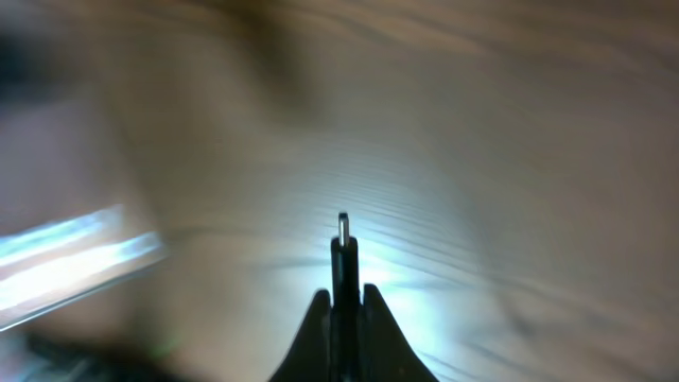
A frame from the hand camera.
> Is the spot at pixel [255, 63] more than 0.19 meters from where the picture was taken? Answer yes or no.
yes
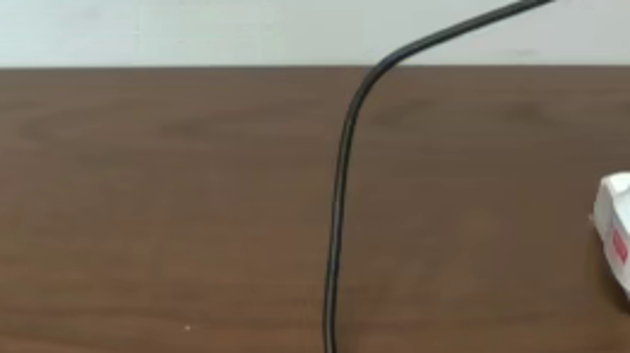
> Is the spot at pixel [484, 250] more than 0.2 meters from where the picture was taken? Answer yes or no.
yes
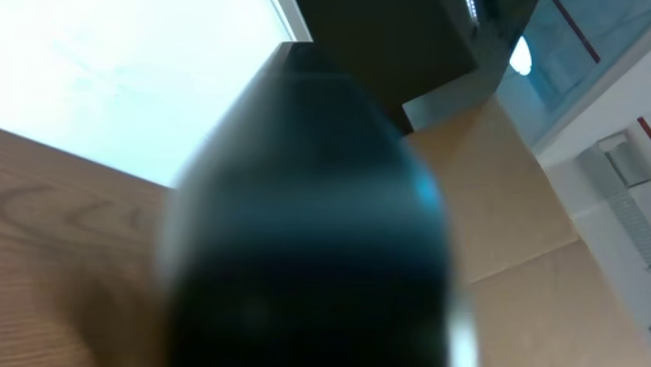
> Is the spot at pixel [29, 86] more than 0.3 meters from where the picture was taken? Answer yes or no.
yes
